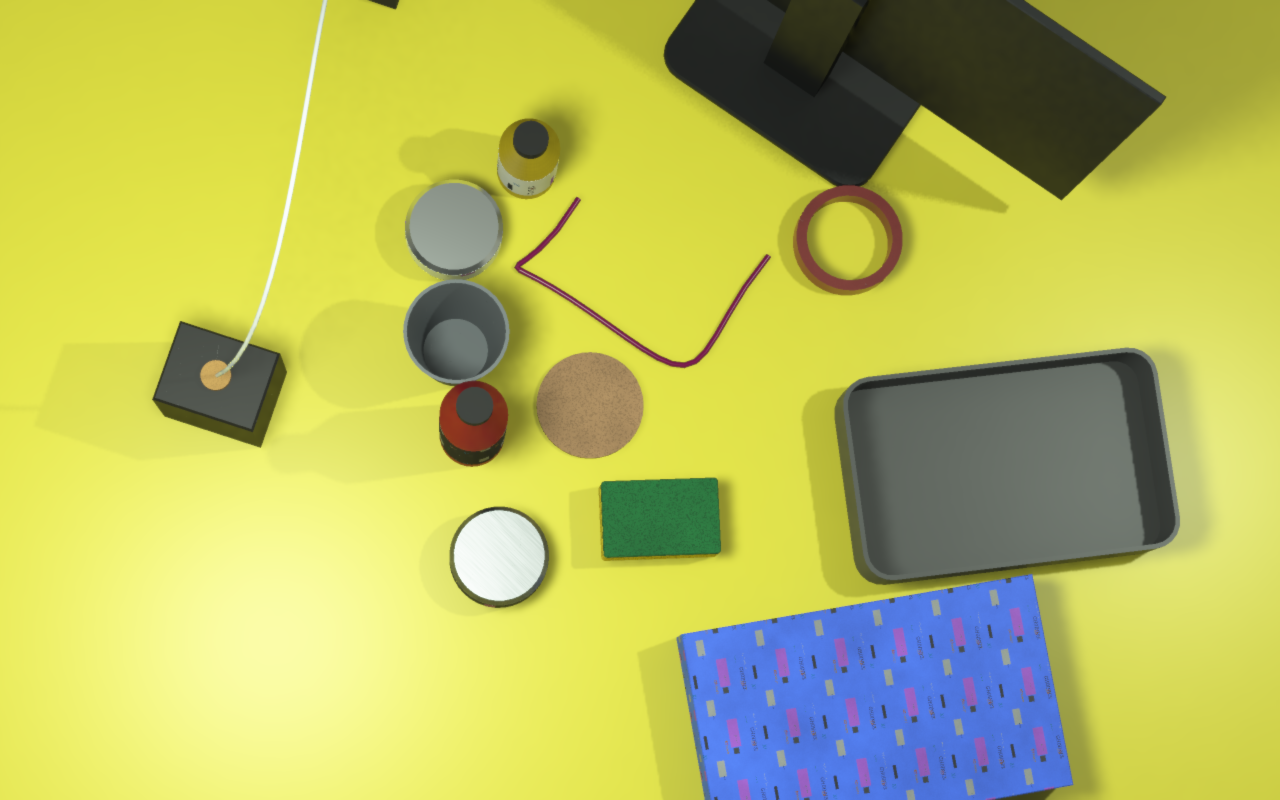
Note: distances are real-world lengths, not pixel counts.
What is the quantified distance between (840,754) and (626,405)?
355 millimetres

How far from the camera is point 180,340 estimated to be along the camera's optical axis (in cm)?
216.5

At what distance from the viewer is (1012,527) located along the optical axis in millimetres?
2295

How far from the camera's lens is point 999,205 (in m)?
2.34

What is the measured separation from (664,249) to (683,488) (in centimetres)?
22.1

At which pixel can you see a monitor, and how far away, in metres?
(903, 68), 2.213 metres

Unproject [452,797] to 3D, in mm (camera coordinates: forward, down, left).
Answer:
(2227, 339, 160)

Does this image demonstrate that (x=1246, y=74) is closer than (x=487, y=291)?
No

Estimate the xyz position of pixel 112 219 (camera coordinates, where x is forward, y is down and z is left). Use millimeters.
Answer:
(2279, -157, 460)

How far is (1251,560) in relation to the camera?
2.31 meters

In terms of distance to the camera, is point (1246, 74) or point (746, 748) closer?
point (746, 748)

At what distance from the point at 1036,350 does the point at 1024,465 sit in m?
0.10

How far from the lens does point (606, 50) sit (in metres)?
2.34

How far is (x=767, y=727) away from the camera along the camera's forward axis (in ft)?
7.23

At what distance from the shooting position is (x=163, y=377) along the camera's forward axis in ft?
7.08

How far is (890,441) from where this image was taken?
229.9cm

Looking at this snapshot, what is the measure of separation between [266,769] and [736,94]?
2.361ft
